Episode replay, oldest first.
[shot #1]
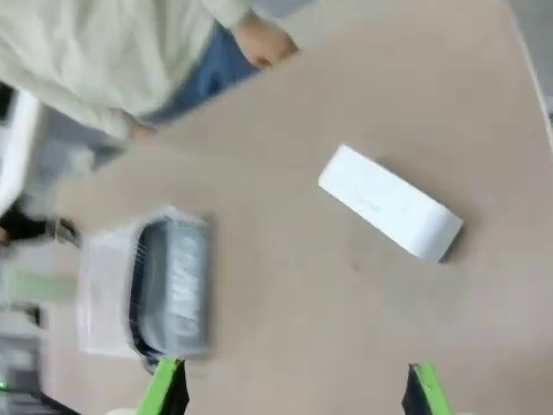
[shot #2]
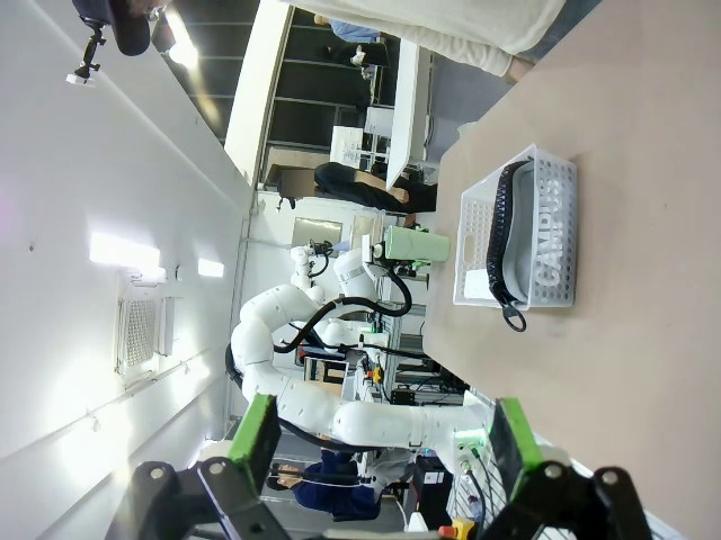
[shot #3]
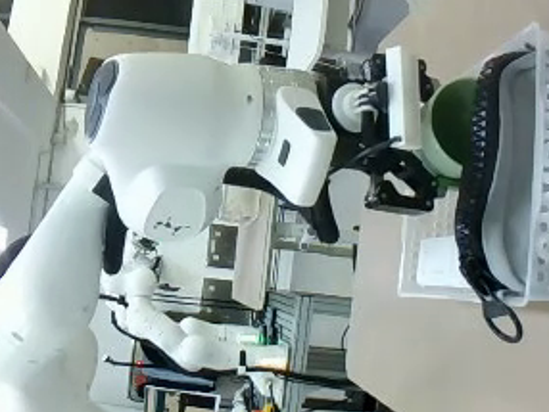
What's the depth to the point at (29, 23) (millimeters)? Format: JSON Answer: {"estimate_mm": 5632}
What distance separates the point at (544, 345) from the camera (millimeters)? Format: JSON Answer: {"estimate_mm": 712}
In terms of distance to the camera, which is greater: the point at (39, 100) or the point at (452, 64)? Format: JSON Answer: {"estimate": "point at (39, 100)"}
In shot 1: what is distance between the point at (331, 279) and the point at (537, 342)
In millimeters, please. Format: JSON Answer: {"estimate_mm": 247}
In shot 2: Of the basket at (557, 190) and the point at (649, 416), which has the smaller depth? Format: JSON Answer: {"estimate": "point at (649, 416)"}
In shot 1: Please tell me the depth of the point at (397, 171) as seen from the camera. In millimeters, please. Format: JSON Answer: {"estimate_mm": 437}
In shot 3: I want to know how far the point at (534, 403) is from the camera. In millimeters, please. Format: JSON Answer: {"estimate_mm": 723}
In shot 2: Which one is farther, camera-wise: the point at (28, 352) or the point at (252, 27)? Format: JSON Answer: {"estimate": "point at (252, 27)"}
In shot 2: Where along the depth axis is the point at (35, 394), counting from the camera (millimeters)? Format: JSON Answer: {"estimate_mm": 2237}
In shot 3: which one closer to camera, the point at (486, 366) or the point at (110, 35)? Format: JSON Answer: {"estimate": "point at (486, 366)"}
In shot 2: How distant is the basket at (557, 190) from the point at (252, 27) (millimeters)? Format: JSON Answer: {"estimate_mm": 6101}
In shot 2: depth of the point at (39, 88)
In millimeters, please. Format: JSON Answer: {"estimate_mm": 2141}
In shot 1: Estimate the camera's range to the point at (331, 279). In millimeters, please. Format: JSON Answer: {"estimate_mm": 483}
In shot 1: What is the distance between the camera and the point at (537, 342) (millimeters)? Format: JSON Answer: {"estimate_mm": 296}
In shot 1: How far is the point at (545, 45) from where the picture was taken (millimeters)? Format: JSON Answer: {"estimate_mm": 977}
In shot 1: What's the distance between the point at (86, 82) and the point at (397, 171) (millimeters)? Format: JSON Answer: {"estimate_mm": 564}
